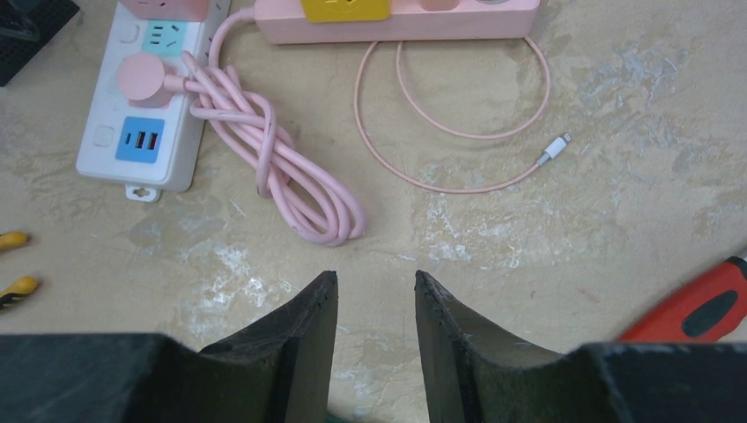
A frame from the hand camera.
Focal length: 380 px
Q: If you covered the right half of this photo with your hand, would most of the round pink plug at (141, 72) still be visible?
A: yes
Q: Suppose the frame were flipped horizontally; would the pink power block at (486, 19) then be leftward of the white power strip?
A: yes
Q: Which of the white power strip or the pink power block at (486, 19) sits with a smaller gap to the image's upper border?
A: the pink power block
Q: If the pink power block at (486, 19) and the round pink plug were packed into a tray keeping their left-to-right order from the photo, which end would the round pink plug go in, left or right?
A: left
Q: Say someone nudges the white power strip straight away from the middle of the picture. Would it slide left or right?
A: left
